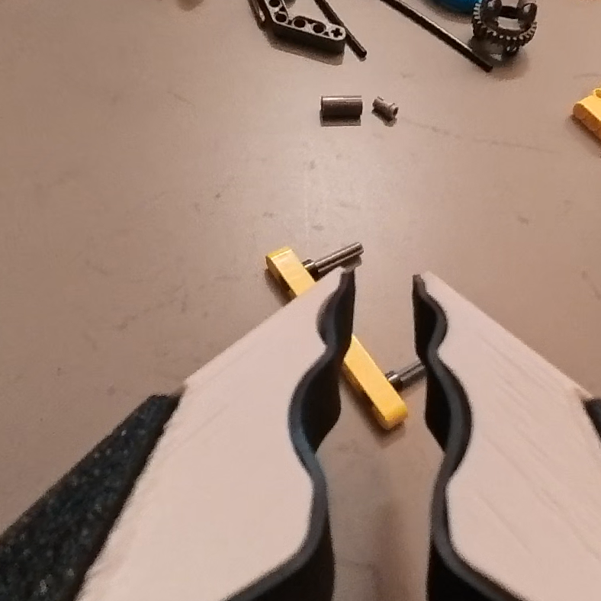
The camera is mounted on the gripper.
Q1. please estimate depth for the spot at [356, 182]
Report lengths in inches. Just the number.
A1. 9

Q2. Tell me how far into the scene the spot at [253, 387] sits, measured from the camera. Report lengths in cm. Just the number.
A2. 10

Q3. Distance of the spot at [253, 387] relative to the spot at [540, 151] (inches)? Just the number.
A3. 8

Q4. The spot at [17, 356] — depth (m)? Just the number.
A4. 0.20

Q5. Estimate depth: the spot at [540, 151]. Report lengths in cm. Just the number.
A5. 25

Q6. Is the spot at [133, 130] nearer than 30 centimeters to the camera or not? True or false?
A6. True

